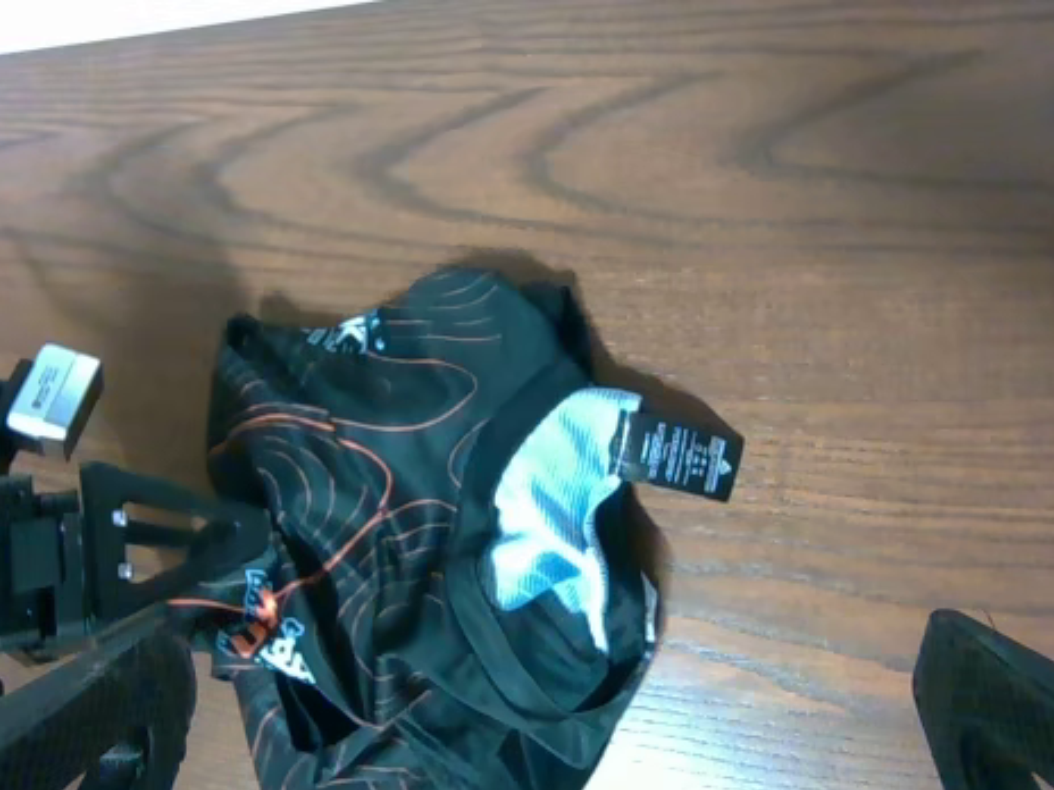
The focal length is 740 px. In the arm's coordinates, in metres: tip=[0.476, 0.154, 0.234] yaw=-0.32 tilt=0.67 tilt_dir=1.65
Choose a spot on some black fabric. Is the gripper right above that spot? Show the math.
Black fabric: pixel (380, 409)
Where the gripper would land: (709, 580)
Offset right in the image ≈ -0.144 m
Offset up in the image ≈ 0.076 m
Image right, in the arm's axes = (cos(yaw), sin(yaw)) = (cos(-0.32), sin(-0.32)) = (0.949, -0.315)
Image up, in the arm's axes = (-sin(yaw), cos(yaw)) = (0.315, 0.949)
Move = offset right × image right + offset up × image up = -0.144 × (0.949, -0.315) + 0.076 × (0.315, 0.949) = (-0.113, 0.117) m
Target = tip + move = (0.476, 0.154) + (-0.113, 0.117) = (0.363, 0.271) m
Distance to move = √((-0.113)² + 0.117²) = 0.163 m
Lined up (within 0.02 m)? 0.163 ≥ 0.02, so no
